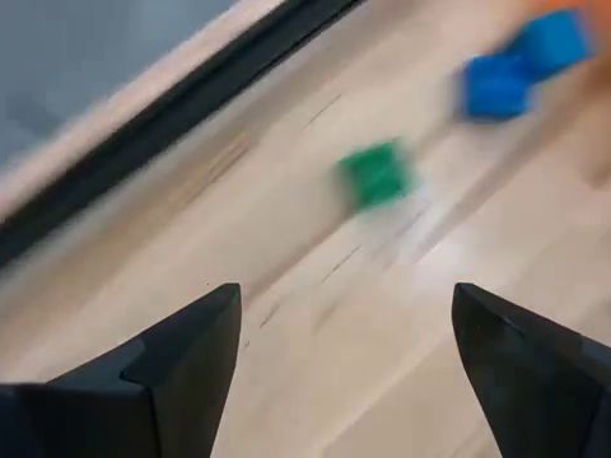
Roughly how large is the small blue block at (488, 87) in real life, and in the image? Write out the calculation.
Physical size ~ 3.7 cm
Opposite edges: (463, 87), (530, 87)
Size in the image = 530 - 463 = 67 px
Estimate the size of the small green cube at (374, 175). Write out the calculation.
Physical size ~ 3.2 cm
Opposite edges: (349, 185), (405, 164)
Size in the image = sqrt((405 - 349)**2 + (185 - 164)**2) = 60 px
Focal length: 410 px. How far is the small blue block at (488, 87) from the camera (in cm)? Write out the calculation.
Depth = focal length * physical size / size in the image = 410 * 3.7 / 67 = 22.6 cm
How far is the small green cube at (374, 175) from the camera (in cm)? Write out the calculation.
Depth = focal length * physical size / size in the image = 410 * 3.2 / 60 = 21.9 cm
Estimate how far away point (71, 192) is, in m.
0.215
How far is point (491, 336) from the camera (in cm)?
8.6
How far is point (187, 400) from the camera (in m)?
0.071
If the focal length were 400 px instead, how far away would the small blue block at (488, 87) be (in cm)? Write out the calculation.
Depth = focal length * physical size / size in the image = 400 * 3.7 / 67 = 22.1 cm
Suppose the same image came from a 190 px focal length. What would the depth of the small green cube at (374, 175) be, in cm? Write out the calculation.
Depth = focal length * physical size / size in the image = 190 * 3.2 / 60 = 10.1 cm
